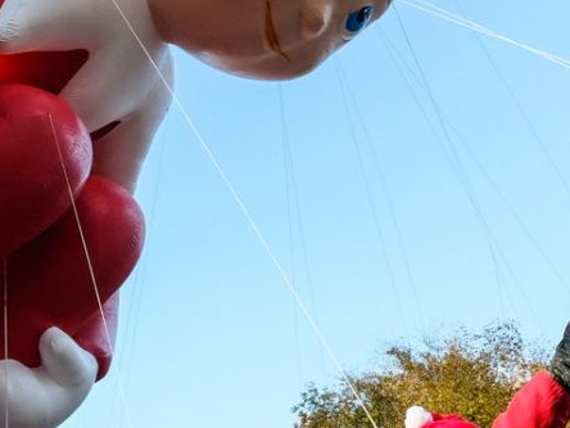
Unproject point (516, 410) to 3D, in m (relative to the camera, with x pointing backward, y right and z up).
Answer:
(-2.32, 0.57, -0.50)

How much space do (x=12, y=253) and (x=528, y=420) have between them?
7.30ft

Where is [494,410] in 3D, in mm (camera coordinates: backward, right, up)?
(-15672, 3521, -3404)

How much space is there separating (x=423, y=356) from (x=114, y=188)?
15.4 metres

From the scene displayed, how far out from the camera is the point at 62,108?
3.27 m

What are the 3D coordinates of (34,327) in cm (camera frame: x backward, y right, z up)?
(-348, -110, -50)

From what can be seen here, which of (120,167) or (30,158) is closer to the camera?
(30,158)

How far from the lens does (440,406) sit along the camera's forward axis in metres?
16.0

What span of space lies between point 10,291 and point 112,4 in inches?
54.4

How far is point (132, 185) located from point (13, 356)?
1161 mm

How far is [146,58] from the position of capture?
3.80 m

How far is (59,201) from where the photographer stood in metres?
3.22

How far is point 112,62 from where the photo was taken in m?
3.67

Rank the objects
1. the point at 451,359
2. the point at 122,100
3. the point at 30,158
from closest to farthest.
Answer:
1. the point at 30,158
2. the point at 122,100
3. the point at 451,359

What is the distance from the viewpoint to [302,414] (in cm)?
1881

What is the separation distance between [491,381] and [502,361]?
73 centimetres

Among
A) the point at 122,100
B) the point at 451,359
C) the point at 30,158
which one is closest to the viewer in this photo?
the point at 30,158

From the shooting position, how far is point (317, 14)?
3.72 metres

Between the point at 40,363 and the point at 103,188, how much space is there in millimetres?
833

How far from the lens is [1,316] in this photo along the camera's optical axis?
3.50 meters

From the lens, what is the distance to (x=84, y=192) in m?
3.66

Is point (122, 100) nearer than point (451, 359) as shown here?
Yes
